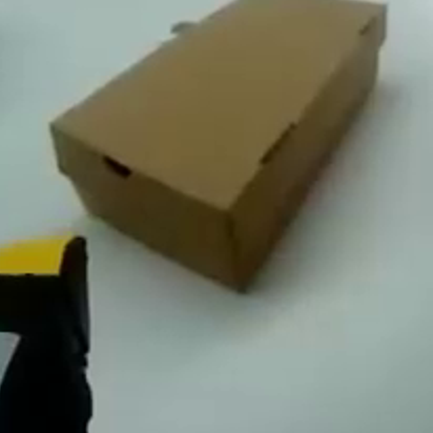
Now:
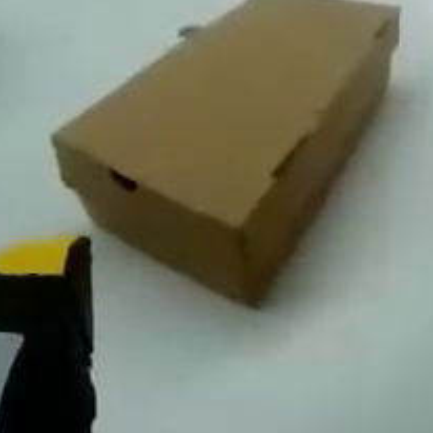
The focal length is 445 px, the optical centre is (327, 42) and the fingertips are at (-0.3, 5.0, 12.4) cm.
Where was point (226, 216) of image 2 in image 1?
[214, 199]
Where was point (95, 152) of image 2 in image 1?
[90, 140]
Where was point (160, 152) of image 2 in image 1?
[153, 142]
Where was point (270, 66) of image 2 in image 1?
[259, 60]
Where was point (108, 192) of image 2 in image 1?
[102, 179]
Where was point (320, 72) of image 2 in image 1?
[309, 67]
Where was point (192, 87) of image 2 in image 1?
[183, 80]
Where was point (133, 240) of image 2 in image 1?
[125, 228]
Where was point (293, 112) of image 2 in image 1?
[281, 103]
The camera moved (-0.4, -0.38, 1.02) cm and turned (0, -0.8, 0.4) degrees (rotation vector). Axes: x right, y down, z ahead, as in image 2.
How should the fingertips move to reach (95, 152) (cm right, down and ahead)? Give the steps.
In image 1: (90, 140)
Lens distortion: too large to triangulate
Depth by eye ~ 24.2 cm
Right of the camera ~ -14.3 cm
Down from the camera ~ 6.8 cm
From the fingertips = (right, down, depth) - fingertips = (-14.3, 6.8, 24.2) - (-0.3, 5.0, 12.4) = (-14.0, 1.8, 11.8) cm
Would closing now pinch that exact spot? no
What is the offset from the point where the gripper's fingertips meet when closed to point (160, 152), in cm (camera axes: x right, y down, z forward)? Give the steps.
In image 1: (153, 142)
Lens distortion: too large to triangulate
Depth by eye ~ 24.7 cm
Right of the camera ~ -10.0 cm
Down from the camera ~ 6.5 cm
From the fingertips = (right, down, depth) - fingertips = (-10.0, 6.5, 24.7) - (-0.3, 5.0, 12.4) = (-9.7, 1.5, 12.3) cm
Would closing now pinch that exact spot? no
